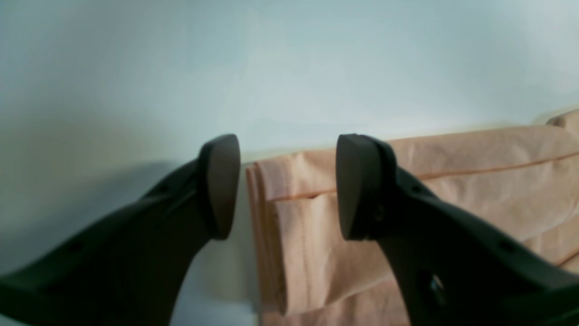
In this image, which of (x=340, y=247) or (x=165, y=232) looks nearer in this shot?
(x=165, y=232)

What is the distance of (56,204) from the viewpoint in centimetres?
13.4

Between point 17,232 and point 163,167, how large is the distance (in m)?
0.082

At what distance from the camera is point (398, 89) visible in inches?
6.77

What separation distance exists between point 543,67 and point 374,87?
0.157 m

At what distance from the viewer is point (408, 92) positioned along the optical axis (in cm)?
17.3

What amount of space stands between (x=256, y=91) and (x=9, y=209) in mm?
151

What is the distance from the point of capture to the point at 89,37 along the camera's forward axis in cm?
14.8

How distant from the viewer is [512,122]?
0.618 feet

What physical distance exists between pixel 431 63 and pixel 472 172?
8.3 centimetres

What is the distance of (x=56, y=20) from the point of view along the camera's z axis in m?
0.147

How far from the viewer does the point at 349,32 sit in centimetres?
17.1

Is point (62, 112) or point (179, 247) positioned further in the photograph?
point (62, 112)

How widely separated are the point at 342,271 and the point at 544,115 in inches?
8.27

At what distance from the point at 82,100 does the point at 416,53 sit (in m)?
0.221

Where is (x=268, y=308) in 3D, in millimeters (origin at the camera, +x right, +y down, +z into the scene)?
(-14, 81, 139)

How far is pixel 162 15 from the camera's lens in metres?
0.156

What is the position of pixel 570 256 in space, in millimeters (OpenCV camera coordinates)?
(213, 70, 185)

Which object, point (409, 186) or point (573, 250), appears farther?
point (573, 250)

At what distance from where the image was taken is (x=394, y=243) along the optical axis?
0.083 metres

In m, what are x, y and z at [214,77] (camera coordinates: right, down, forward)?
(-0.050, -0.055, 0.154)
